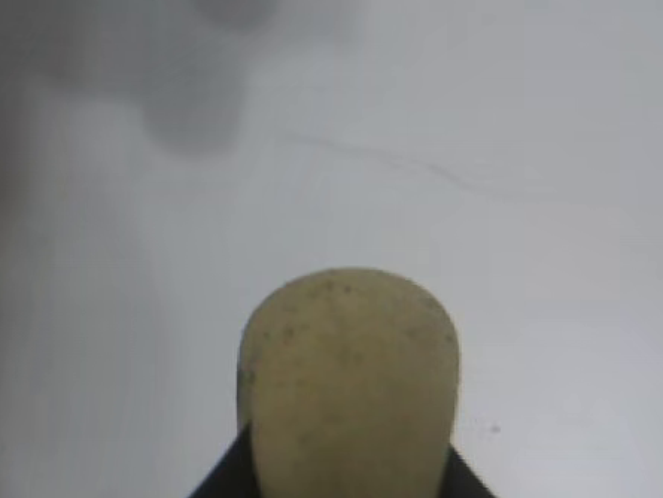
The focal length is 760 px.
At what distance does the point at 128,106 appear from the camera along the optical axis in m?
0.325

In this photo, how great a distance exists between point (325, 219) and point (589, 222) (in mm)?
110

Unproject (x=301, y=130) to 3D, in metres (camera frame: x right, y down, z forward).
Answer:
(-0.013, -0.050, 0.322)

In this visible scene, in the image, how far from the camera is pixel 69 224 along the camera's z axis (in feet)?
1.079

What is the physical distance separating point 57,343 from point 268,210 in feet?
0.355

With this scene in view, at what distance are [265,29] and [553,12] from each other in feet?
0.388

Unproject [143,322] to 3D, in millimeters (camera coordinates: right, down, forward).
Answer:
(-81, 32, 330)

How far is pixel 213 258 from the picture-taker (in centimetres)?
32.7

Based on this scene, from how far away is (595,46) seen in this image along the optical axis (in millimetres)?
315

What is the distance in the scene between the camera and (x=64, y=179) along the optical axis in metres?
0.328

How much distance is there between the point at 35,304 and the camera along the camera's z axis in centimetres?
33.1

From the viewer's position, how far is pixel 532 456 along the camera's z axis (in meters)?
0.325

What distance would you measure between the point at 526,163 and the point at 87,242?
0.189 meters

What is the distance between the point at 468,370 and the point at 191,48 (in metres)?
0.179

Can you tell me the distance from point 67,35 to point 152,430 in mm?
171

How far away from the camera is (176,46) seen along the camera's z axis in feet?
1.058

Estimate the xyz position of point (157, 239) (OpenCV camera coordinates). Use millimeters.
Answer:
(-74, -4, 328)

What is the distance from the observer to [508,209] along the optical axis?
32.0 cm
